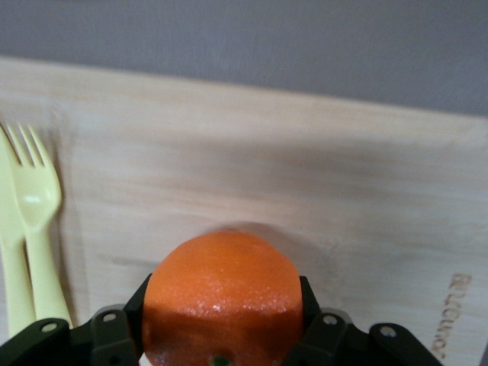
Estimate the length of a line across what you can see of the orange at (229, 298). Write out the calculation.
Physical size ≈ 6.4 cm
Edge pixels: (145, 298), (301, 298)
Apparent size = 301 - 145 = 156 px
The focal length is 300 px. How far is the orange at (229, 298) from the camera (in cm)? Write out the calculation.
Distance from the camera = focal length · physical size / apparent size = 300 · 6.4 / 156 = 12.3 cm
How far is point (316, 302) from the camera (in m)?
0.127
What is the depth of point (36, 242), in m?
0.170
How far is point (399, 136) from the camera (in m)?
0.151
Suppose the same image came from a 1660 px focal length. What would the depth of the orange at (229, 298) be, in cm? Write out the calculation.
Distance from the camera = focal length · physical size / apparent size = 1660 · 6.4 / 156 = 68.1 cm
